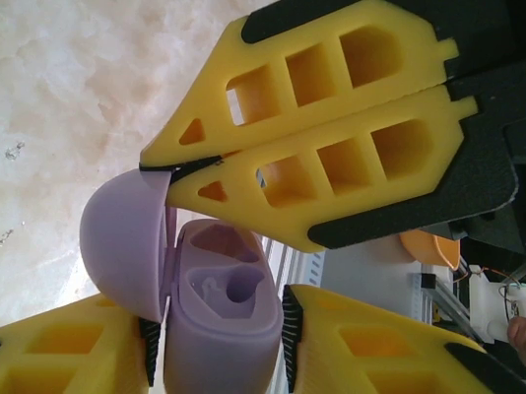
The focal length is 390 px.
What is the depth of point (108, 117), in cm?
29.6
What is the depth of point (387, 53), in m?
0.075
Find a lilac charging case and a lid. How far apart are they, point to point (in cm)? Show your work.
Lilac charging case: pixel (224, 319), depth ≈ 6.6 cm
Lid: pixel (128, 226), depth ≈ 6.8 cm
Gap in the image plane ≈ 2.3 cm
Depth gap = 6.8 - 6.6 = 0.2 cm
Total distance = √(gap in the image plane² + depth gap²) = √(2.3² + 0.2²) = 2.3 cm
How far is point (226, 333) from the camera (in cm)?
6.3
